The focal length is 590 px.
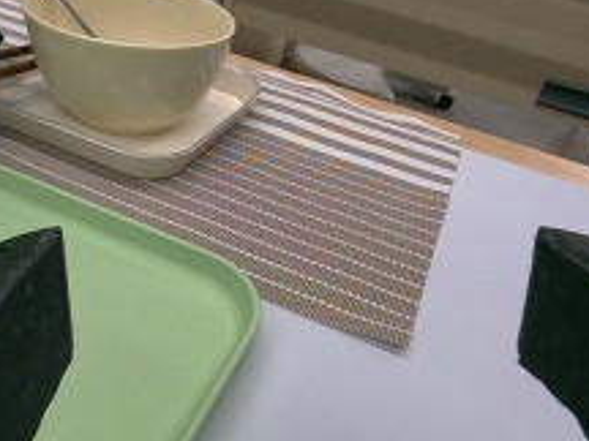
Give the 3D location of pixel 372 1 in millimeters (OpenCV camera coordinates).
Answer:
(178, -510, 1395)

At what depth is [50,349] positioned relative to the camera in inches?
3.48

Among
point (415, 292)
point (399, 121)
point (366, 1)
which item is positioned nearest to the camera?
point (415, 292)

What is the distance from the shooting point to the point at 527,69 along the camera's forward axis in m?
1.36

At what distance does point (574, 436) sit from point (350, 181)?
0.18 m

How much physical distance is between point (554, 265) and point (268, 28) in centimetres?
151.0

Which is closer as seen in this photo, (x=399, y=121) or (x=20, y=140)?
(x=20, y=140)

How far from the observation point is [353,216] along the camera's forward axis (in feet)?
1.09

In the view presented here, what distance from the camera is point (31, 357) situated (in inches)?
3.20

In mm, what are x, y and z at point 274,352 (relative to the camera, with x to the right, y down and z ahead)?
(-9, 53, 237)

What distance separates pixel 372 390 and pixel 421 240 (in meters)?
0.12

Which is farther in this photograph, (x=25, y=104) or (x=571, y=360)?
(x=25, y=104)

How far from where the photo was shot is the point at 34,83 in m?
0.38

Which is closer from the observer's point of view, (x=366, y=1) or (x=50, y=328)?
(x=50, y=328)

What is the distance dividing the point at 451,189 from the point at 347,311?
0.504ft

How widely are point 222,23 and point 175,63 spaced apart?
2.75 inches

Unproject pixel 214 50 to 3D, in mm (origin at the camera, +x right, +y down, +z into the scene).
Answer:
(-44, -92, 317)

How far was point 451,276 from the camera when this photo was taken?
30.8 centimetres

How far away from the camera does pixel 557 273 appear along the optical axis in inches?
3.69

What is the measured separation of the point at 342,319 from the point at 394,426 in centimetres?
5.4

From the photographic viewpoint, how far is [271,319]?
0.828 ft

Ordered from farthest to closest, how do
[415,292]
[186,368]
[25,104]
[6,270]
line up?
[25,104] → [415,292] → [186,368] → [6,270]

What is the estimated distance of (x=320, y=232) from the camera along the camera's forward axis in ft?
1.03
